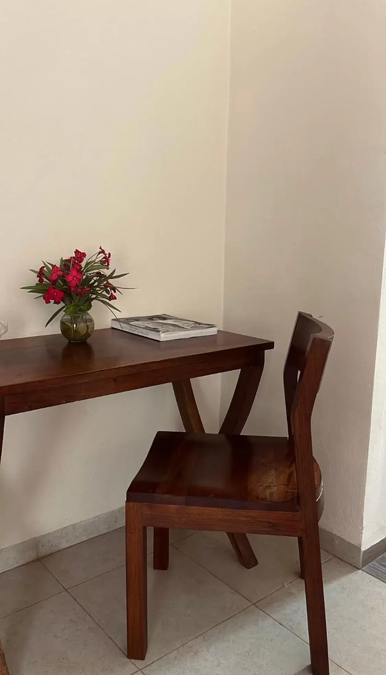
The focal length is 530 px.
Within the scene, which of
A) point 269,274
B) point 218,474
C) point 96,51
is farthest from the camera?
point 269,274

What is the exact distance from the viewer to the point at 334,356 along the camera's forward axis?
1.71 metres

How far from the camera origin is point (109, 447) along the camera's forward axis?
1861 millimetres

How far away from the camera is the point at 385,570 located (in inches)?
66.7

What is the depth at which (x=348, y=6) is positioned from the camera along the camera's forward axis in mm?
1548

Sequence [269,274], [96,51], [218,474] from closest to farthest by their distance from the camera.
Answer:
[218,474] → [96,51] → [269,274]

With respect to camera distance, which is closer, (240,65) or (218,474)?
(218,474)

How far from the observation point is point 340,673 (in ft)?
4.23

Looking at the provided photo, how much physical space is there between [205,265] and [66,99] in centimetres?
76

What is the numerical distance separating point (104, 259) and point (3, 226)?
295mm

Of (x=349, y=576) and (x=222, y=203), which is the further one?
(x=222, y=203)

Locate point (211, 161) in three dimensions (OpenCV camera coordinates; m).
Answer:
(0.07, -0.65, 1.97)

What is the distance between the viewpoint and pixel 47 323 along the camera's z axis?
159cm

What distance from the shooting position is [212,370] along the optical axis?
1484 mm

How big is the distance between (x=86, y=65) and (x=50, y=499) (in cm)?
136

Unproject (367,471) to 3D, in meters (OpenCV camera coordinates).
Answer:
(0.55, 0.42, 1.67)

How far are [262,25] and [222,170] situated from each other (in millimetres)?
492

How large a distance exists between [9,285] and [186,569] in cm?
103

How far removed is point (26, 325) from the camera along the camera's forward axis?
1.60 meters

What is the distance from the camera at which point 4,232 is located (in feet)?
4.95

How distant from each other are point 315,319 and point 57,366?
0.67 meters

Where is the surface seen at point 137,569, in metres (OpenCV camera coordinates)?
(-0.13, 0.55, 1.25)

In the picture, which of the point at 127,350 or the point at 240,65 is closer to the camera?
the point at 127,350
